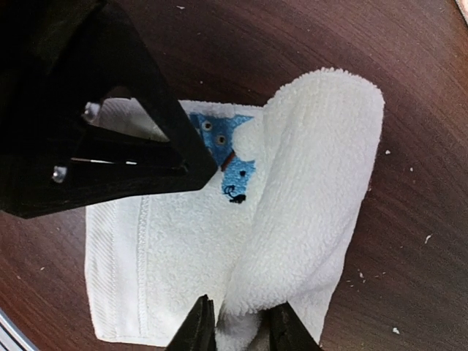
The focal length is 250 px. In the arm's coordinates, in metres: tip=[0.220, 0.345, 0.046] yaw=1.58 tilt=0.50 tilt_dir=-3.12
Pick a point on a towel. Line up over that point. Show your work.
Towel: pixel (257, 241)
Going straight down, the gripper lands at: (241, 306)
Error right in the image: about 0.006 m
Error up in the image: about 0.030 m
Image right, in the arm's axes = (cos(yaw), sin(yaw)) = (cos(1.58), sin(1.58)) = (-0.009, 1.000)
Image up, in the arm's axes = (-sin(yaw), cos(yaw)) = (-1.000, -0.009)
Move = error right * image right + error up * image up = 0.006 * (-0.009, 1.000) + 0.030 * (-1.000, -0.009) = (-0.030, 0.006) m
New position = tip + move = (0.220, 0.345) + (-0.030, 0.006) = (0.190, 0.351) m
Length of the move = sqrt((-0.030)^2 + 0.006^2) = 0.031 m
Already lined up (within 0.02 m)? 0.031 >= 0.02, so no
